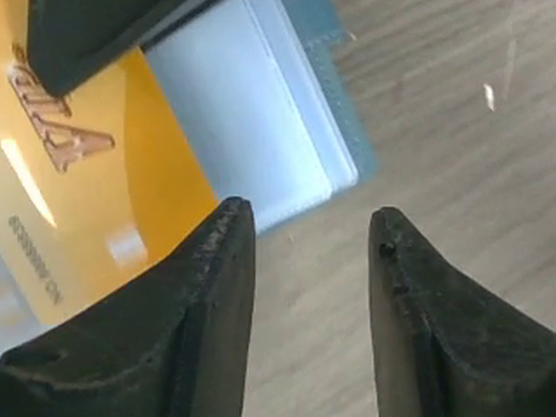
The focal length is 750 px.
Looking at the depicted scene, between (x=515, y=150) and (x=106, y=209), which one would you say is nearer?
(x=106, y=209)

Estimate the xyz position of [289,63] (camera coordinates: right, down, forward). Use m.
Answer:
(0.003, -0.040, 0.204)

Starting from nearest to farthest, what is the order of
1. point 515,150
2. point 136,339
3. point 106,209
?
point 136,339 → point 106,209 → point 515,150

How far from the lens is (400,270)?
4.21 inches

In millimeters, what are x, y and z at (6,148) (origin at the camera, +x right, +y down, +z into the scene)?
(-67, -15, 188)

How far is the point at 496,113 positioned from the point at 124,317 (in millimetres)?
188

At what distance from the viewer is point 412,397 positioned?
3.04 inches

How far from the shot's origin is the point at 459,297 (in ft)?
0.314

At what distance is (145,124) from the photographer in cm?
19.1

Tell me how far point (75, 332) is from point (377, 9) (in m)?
0.171

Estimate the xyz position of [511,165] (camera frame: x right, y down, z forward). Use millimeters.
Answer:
(81, -15, 254)

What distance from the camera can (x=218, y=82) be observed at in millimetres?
200

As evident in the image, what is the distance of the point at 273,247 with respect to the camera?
22.8cm

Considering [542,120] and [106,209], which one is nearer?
[106,209]

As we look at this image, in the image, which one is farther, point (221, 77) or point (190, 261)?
point (221, 77)

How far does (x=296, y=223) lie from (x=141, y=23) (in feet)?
0.297

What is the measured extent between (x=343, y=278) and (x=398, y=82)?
6.5cm

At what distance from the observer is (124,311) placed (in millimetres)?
94

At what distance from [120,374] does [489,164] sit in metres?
0.203

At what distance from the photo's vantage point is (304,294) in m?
0.233

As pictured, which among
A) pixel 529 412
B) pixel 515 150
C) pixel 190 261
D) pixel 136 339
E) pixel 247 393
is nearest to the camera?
pixel 529 412

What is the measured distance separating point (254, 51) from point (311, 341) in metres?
0.091

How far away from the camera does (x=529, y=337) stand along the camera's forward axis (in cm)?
8.2
